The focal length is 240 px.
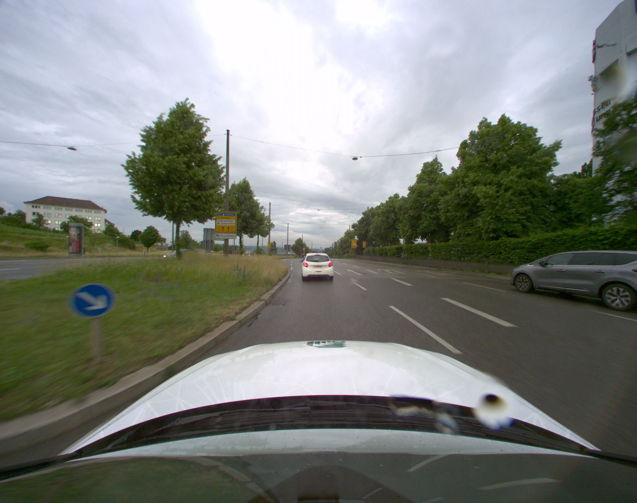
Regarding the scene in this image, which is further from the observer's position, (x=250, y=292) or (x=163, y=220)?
(x=163, y=220)

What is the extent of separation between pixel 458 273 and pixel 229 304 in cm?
1833

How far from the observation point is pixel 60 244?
57009 millimetres

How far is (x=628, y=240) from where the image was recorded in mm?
11035

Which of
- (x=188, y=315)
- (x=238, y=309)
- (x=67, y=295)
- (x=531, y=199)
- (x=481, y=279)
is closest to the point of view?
(x=188, y=315)

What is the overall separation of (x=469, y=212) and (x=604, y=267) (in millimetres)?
15473

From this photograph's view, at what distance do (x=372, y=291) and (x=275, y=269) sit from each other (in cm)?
662

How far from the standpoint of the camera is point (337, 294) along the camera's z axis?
8.76 metres

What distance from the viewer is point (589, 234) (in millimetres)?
12416

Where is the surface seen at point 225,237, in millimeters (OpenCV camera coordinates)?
(-8335, -1058, 20503)

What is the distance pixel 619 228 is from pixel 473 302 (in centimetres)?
1106

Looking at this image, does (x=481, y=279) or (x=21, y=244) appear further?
(x=21, y=244)

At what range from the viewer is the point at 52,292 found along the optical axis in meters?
6.80

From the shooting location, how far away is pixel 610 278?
21.6 feet

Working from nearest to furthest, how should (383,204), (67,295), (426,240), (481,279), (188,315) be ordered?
1. (188,315)
2. (67,295)
3. (481,279)
4. (426,240)
5. (383,204)

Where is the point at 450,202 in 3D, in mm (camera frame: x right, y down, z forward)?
(12291, -4549, 22915)

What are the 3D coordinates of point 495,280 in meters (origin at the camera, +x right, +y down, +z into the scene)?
(10.28, 1.79, 14.24)

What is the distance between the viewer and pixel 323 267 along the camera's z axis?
11925 millimetres

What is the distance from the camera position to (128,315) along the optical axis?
4935 millimetres

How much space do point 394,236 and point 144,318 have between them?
36979 mm

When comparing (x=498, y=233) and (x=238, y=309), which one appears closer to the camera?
(x=238, y=309)

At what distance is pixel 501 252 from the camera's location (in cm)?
1741

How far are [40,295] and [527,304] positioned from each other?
44.5 ft
